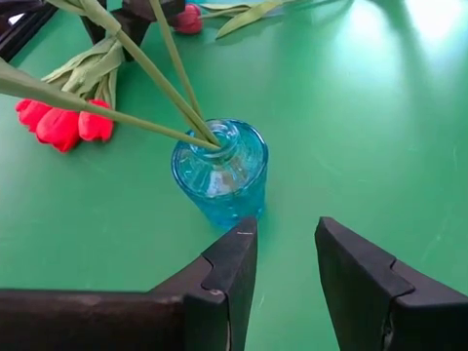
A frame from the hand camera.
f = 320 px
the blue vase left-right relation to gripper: left
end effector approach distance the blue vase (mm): 109
